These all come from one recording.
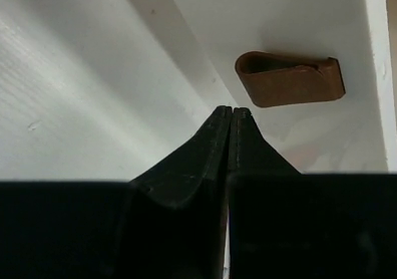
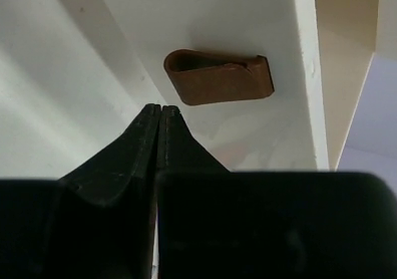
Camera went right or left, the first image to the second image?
right
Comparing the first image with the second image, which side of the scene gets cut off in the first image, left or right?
right
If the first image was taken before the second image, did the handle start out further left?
no
